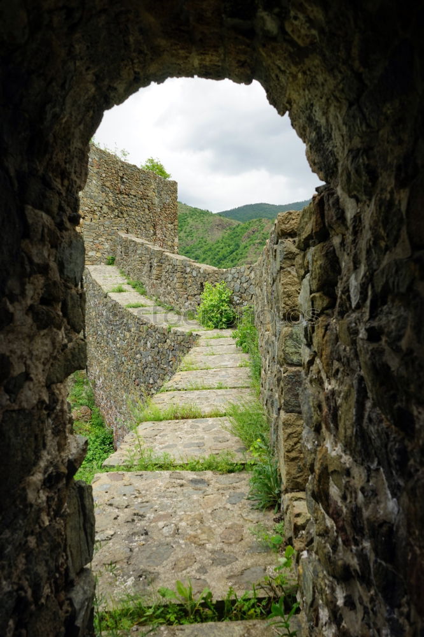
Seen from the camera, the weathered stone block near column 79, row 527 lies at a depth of 7.7 feet.
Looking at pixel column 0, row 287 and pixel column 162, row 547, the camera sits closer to pixel column 0, row 287.
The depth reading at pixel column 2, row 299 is 6.1 feet.
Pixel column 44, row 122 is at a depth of 6.7 feet.
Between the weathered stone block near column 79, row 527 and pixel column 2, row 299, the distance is 3.9 feet.
